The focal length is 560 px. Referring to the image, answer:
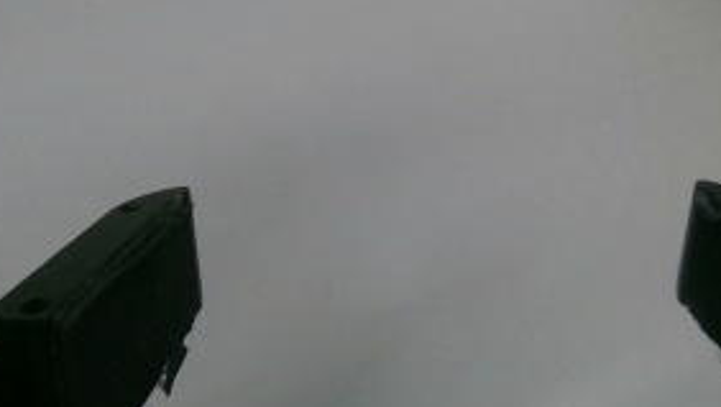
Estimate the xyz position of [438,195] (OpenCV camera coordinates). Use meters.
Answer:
(0.026, -0.003, 0.183)

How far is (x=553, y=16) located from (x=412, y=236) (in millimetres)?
143

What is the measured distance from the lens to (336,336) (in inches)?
6.02

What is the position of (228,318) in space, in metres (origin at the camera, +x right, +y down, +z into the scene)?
(-0.036, 0.031, 0.154)

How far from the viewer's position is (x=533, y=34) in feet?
0.788

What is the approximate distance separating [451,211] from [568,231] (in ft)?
0.127

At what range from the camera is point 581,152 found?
199mm

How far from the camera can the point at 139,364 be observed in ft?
0.254

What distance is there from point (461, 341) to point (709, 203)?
0.283ft

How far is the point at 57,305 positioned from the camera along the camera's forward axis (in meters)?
0.063

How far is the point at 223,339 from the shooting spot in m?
0.151

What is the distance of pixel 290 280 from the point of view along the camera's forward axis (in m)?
0.162

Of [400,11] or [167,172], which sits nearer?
[167,172]

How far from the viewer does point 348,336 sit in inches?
6.02

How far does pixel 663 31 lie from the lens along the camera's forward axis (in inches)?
9.77

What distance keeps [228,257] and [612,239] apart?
0.121 m

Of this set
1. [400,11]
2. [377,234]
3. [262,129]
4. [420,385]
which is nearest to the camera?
[420,385]

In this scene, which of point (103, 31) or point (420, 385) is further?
point (103, 31)

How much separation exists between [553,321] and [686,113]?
0.117m

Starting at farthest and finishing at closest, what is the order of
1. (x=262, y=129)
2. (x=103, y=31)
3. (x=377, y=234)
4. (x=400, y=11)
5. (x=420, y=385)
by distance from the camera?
1. (x=400, y=11)
2. (x=103, y=31)
3. (x=262, y=129)
4. (x=377, y=234)
5. (x=420, y=385)

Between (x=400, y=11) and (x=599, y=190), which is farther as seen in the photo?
(x=400, y=11)

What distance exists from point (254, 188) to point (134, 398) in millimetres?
109

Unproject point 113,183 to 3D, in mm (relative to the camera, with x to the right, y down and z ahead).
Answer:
(-78, -7, 178)
